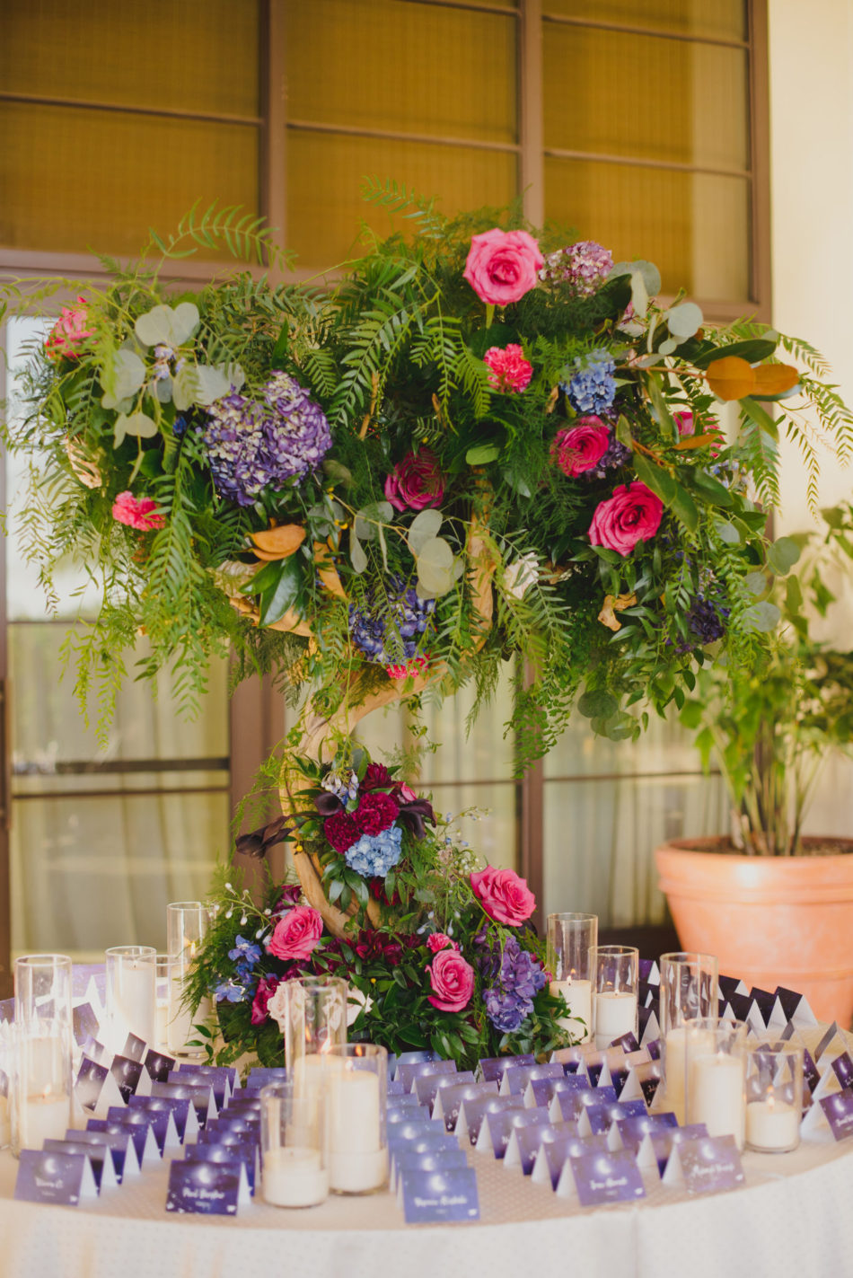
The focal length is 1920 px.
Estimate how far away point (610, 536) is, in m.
2.323
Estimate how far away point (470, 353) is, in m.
2.240
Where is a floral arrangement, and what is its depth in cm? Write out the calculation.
Location: (395, 938)
Opposite edges: (224, 885), (563, 1002)
Size in pixels = √((563 - 224)² + (1002 - 885)²) = 359 px
Actual size ≈ 46.1 cm
Depth = focal length × actual size / size in pixels = 1920 × 46.1 / 359 = 246.6 cm
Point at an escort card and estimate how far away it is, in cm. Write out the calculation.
Location: (55, 1177)
Opposite edges: (18, 1174), (94, 1182)
Size in pixels = √((94 - 18)² + (1182 - 1174)²) = 76 px
Actual size ≈ 8.3 cm
Depth = focal length × actual size / size in pixels = 1920 × 8.3 / 76 = 209.7 cm
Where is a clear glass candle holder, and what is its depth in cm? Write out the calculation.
Location: (680, 1009)
Opposite edges: (678, 1121), (691, 954)
Size in pixels = √((691 - 678)² + (1121 - 954)²) = 168 px
Actual size ≈ 21.1 cm
Depth = focal length × actual size / size in pixels = 1920 × 21.1 / 168 = 241.1 cm
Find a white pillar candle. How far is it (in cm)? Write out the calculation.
Location: (356, 1132)
Opposite edges: (350, 1070), (359, 1193)
Size in pixels = √((359 - 350)² + (1193 - 1070)²) = 123 px
Actual size ≈ 13.3 cm
Depth = focal length × actual size / size in pixels = 1920 × 13.3 / 123 = 207.6 cm
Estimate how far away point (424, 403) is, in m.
2.371
